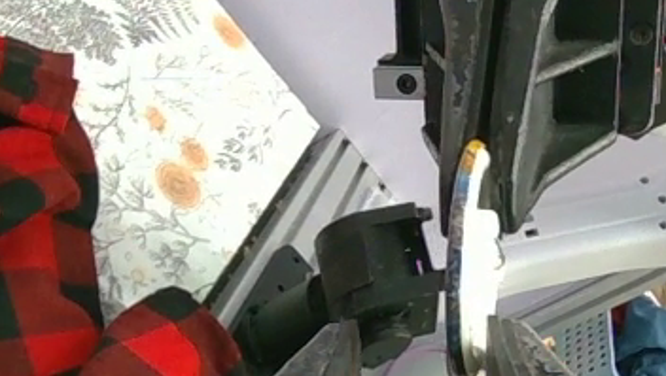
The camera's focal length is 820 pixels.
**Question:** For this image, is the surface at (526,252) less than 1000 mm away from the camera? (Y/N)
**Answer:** Y

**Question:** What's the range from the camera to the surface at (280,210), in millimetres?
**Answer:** 690 mm

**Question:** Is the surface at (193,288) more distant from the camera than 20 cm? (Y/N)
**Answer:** Y

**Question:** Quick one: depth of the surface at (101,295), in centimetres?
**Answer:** 50.1 cm

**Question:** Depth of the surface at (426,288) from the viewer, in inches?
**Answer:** 19.2 in

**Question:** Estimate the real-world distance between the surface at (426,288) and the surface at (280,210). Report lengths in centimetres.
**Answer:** 22.9 cm

